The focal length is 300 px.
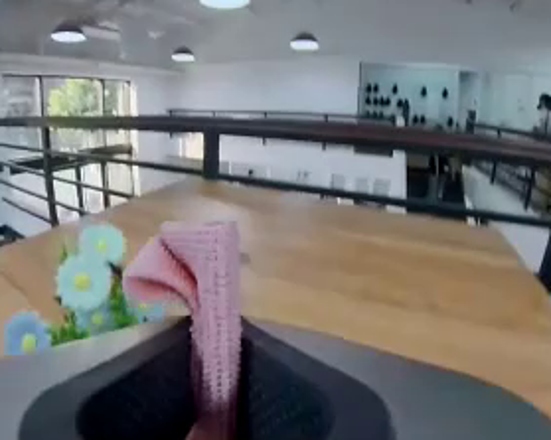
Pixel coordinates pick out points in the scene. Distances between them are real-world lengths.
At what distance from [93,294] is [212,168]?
3.370 ft

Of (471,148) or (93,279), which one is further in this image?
(471,148)

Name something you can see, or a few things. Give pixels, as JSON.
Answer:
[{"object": "cloth", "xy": [202, 271]}]

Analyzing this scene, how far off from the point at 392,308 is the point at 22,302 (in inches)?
21.55

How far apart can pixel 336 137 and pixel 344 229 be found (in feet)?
1.163

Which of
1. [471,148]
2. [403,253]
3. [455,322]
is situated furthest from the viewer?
[471,148]

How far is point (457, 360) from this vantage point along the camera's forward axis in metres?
0.357

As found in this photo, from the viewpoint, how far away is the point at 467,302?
470 millimetres

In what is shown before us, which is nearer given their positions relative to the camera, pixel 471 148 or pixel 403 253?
pixel 403 253

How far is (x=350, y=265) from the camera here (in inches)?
22.12

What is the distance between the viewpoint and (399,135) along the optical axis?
2.837ft

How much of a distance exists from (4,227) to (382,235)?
8.631 ft

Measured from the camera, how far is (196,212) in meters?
0.737

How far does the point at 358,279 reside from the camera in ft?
1.708

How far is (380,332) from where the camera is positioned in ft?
1.341

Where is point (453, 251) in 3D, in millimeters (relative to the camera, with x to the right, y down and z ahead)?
(392, 76, 640)

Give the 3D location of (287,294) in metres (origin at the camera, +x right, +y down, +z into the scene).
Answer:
(0.019, 0.115, 0.464)

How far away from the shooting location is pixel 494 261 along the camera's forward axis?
601mm
